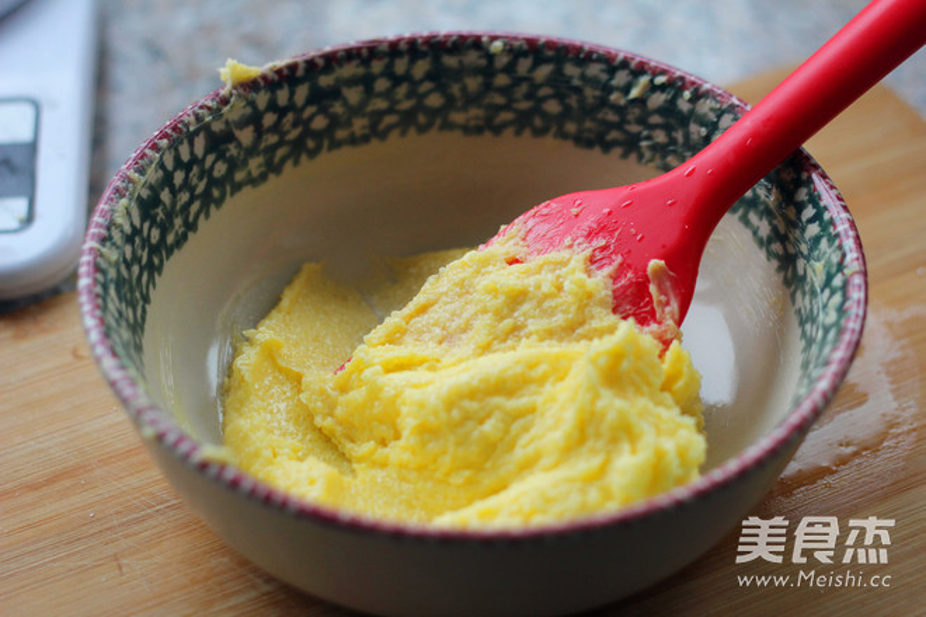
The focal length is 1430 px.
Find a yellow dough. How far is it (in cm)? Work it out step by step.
Pixel: (463, 394)
Opposite edges: (227, 386), (699, 403)
Apparent size = sqrt((699 - 227)**2 + (403 - 386)**2) = 472 px
True size ~ 11.3 cm
Depth = focal length * true size / apparent size = 1430 * 11.3 / 472 = 34.2 cm
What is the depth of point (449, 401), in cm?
33.1
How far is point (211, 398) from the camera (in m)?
0.367
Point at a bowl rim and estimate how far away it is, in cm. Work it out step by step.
Pixel: (403, 530)
Opposite edges: (83, 317), (857, 340)
Apparent size = sqrt((857 - 83)**2 + (340 - 317)**2) = 774 px
True size ~ 16.0 cm
Depth = focal length * true size / apparent size = 1430 * 16.0 / 774 = 29.6 cm
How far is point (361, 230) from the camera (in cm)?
41.5
